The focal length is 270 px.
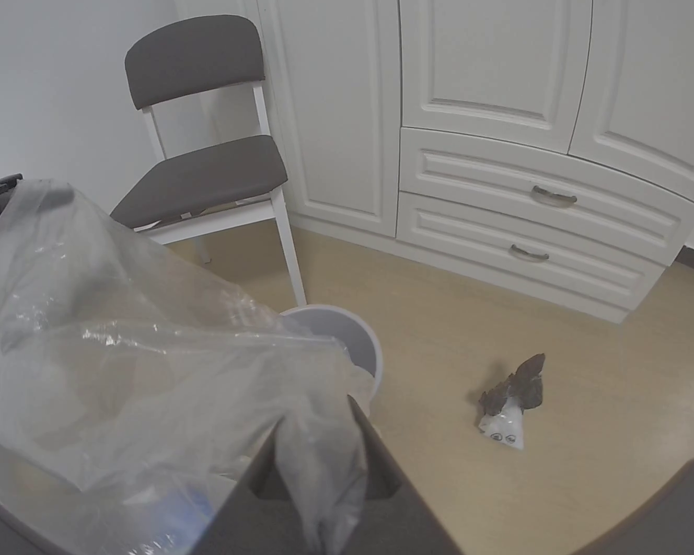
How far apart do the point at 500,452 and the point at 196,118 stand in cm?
147.5

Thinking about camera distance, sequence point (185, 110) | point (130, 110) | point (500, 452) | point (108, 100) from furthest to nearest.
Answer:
point (185, 110) → point (130, 110) → point (108, 100) → point (500, 452)

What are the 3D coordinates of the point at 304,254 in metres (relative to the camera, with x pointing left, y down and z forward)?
(0.154, -0.084, 0.978)

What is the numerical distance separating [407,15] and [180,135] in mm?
974

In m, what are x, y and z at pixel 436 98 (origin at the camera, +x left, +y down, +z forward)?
(-0.215, -0.404, 0.535)

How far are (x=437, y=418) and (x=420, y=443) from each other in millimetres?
69

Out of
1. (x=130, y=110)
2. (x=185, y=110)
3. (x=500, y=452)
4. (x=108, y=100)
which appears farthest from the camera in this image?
(x=185, y=110)

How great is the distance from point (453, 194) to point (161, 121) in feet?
3.584

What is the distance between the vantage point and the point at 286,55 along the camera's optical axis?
1.949 ft

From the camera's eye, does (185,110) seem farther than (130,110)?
Yes

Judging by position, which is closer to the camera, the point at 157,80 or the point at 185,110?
the point at 157,80

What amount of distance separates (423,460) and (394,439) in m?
0.075

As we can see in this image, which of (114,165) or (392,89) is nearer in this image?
(392,89)

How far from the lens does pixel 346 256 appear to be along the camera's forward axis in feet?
3.144

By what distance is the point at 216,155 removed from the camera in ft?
1.956

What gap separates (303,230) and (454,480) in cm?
95.0

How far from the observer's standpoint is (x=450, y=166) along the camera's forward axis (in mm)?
633

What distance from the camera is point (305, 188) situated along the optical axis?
0.916 meters

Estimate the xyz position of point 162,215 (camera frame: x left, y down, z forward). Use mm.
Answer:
(342, -111, 425)

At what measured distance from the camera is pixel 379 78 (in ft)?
1.816

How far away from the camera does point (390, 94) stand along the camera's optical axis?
1.879ft

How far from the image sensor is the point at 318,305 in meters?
0.500

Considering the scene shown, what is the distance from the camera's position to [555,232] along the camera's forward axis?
1.987 ft
